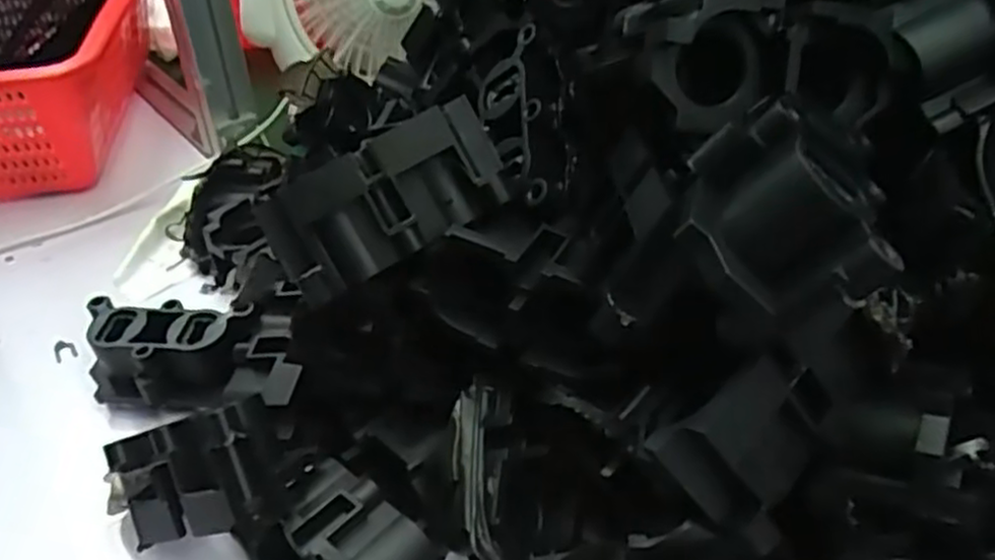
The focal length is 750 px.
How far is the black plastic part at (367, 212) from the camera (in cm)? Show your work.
Endpoints: (274, 255), (492, 142)
True size ≈ 10.4 cm
Apparent size = √((492 - 274)² + (255 - 142)²) = 246 px
Depth = focal length × true size / apparent size = 750 × 10.4 / 246 = 31.7 cm
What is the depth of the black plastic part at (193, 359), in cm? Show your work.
Endpoints: (95, 355), (300, 366)
True size ≈ 11.6 cm
Apparent size = √((300 - 95)² + (366 - 355)²) = 205 px
Depth = focal length × true size / apparent size = 750 × 11.6 / 205 = 42.4 cm
